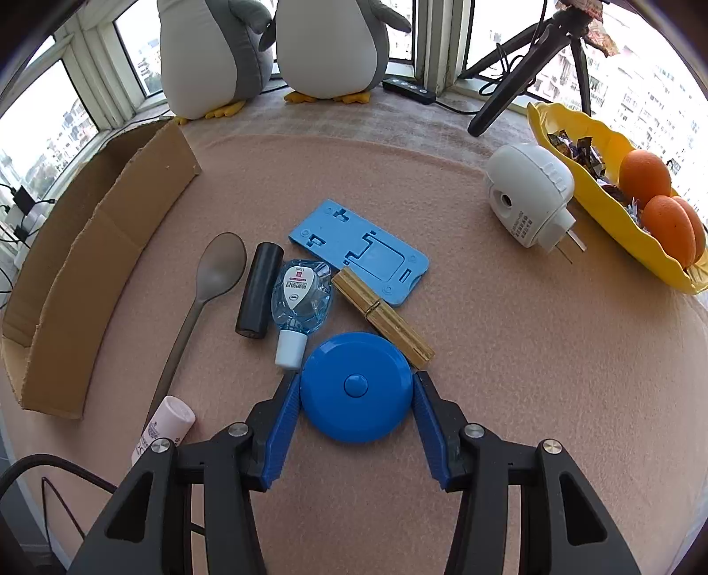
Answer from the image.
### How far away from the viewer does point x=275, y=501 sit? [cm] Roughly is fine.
Roughly 10 cm.

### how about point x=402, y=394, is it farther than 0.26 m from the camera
No.

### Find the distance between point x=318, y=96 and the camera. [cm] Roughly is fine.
Roughly 24 cm.

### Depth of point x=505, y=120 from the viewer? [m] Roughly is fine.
Roughly 0.23 m.

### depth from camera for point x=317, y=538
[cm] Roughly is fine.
Roughly 10 cm.

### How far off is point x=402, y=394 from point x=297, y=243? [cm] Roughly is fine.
Roughly 11 cm.

